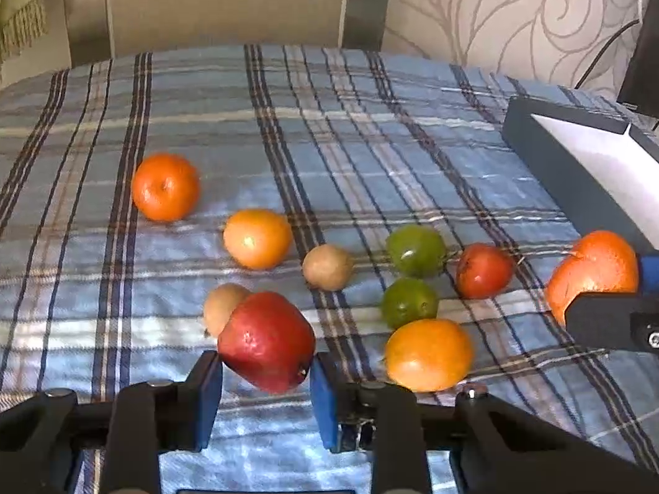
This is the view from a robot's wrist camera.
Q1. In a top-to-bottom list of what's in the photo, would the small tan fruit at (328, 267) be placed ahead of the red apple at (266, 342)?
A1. yes

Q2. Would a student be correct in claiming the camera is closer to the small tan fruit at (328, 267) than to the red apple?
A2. no

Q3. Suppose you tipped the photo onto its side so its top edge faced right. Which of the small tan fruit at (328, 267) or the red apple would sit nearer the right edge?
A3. the small tan fruit

